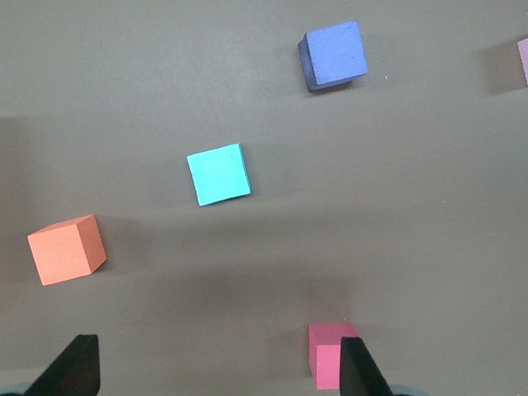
- To get the orange cube at (67, 249) sliding away from the pink cube at (324, 335), which side of it do I hit, right or left, camera view?
- Right.
- If I rotate the picture 90 degrees clockwise, is the gripper below or above the pink cube at (324, 335)?
- Above.
- Which direction, right or left from the camera's perspective, does the orange cube at (67, 249) travel if someone pushes it directly away from the free blue block at (332, 50)?
- Left.
